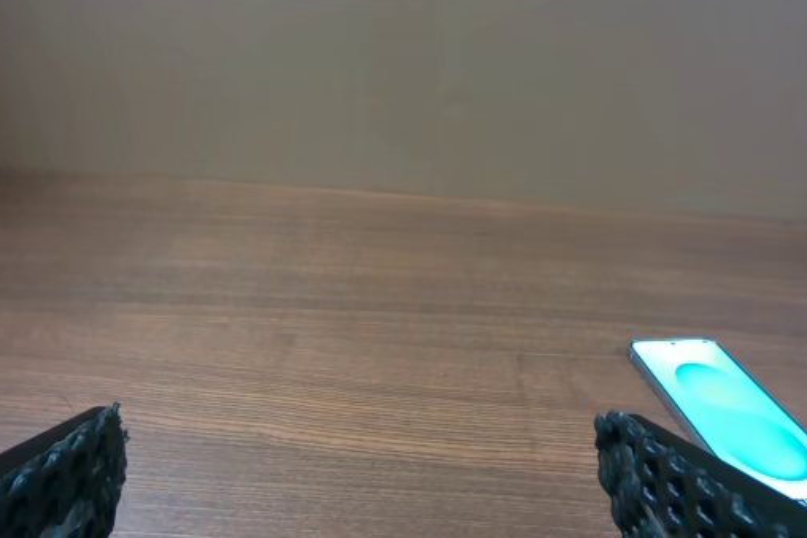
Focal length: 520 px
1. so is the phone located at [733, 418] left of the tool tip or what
no
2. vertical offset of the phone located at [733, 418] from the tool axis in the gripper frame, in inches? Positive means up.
-6.4
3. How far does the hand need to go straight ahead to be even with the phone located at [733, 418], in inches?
6.9
